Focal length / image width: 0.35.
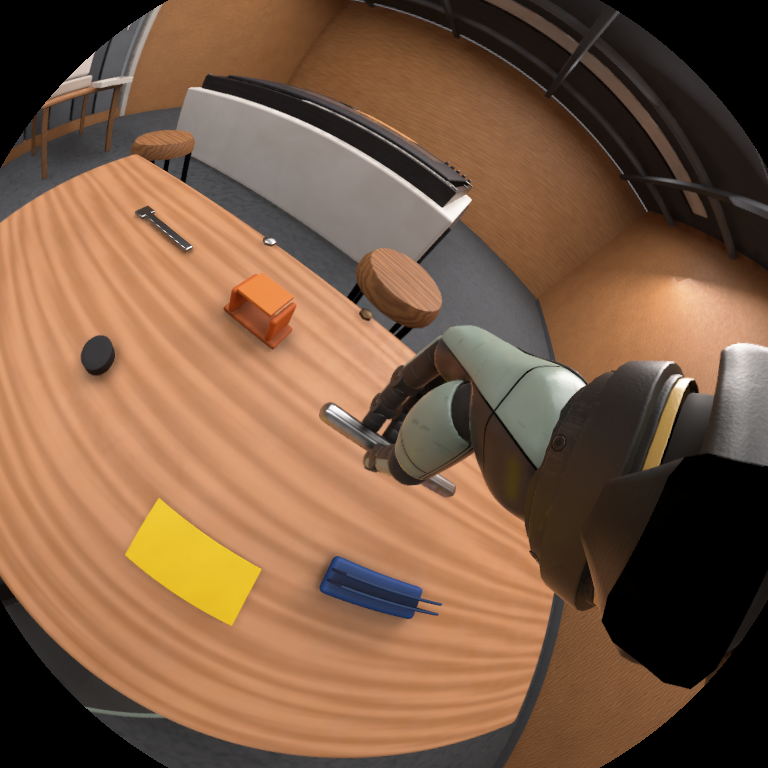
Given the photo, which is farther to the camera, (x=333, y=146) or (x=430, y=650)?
(x=333, y=146)

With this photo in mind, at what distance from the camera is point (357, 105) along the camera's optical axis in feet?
11.16

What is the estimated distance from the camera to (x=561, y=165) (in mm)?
3056

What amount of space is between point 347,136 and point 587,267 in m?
5.11

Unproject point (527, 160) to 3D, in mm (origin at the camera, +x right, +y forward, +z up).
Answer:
(2780, 3302, 4330)

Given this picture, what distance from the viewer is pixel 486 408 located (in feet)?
0.23

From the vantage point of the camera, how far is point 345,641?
20.6 cm

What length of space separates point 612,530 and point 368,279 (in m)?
0.93

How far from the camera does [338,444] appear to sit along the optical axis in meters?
0.33

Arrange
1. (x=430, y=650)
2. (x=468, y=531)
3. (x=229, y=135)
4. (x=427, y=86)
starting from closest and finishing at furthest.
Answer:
(x=430, y=650) → (x=468, y=531) → (x=229, y=135) → (x=427, y=86)

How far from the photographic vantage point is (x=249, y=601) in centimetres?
18.4

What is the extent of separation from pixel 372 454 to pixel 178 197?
63.8cm

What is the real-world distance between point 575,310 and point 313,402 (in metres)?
4.90

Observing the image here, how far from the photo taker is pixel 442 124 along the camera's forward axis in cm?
335.3

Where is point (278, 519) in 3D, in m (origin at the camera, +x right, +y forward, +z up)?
(-0.115, 0.248, -0.148)

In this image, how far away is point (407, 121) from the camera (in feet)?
11.45

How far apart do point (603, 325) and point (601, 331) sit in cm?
12.3

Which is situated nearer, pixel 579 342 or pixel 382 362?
pixel 382 362

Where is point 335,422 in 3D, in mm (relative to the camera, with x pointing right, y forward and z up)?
(-31, 167, -25)

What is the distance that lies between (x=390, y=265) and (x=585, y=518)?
1.02 meters

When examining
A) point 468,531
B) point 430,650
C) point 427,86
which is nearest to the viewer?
point 430,650

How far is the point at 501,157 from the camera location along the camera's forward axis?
3.47 meters

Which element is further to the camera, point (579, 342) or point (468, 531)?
point (579, 342)
